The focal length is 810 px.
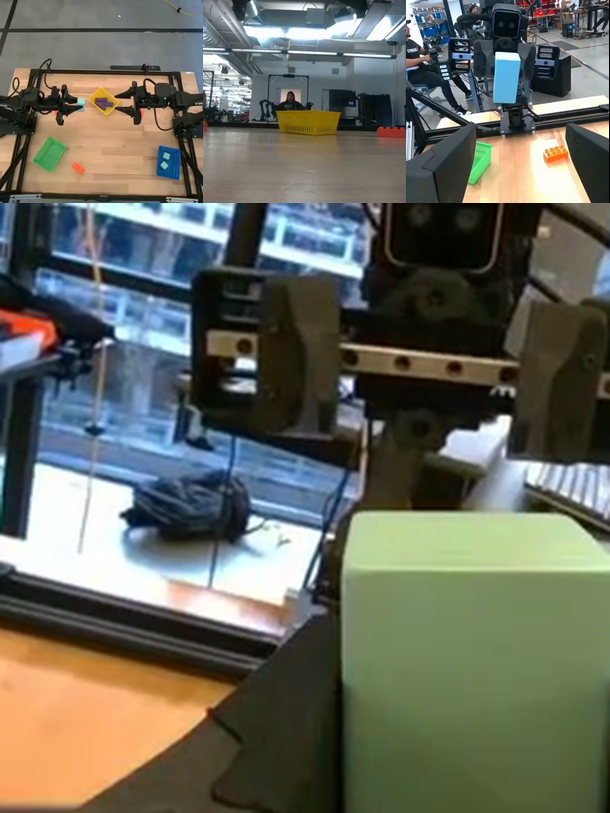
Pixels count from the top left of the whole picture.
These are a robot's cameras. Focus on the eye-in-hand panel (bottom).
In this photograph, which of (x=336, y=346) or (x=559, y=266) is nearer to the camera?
(x=336, y=346)

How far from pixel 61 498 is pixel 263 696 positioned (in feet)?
10.635

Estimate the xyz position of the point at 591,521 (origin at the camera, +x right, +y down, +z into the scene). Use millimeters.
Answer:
(423, 20, 1152)

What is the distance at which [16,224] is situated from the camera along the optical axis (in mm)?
3433

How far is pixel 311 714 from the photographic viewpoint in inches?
2.98

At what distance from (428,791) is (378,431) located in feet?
0.913

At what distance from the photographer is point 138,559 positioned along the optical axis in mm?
2866

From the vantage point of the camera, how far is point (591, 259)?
1.246 meters

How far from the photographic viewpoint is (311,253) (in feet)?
10.662

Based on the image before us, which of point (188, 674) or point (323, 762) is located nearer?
point (323, 762)

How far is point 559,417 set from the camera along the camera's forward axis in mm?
300

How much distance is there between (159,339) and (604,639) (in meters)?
3.563

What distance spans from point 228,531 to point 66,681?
2.550 meters

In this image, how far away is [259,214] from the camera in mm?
1150

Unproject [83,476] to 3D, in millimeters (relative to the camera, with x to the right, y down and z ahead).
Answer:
(-895, -128, 3458)

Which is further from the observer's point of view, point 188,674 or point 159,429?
point 159,429

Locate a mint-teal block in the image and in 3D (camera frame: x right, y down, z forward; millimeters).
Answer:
(481,714), at (19, 22, 85)

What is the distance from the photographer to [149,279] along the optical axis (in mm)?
3481
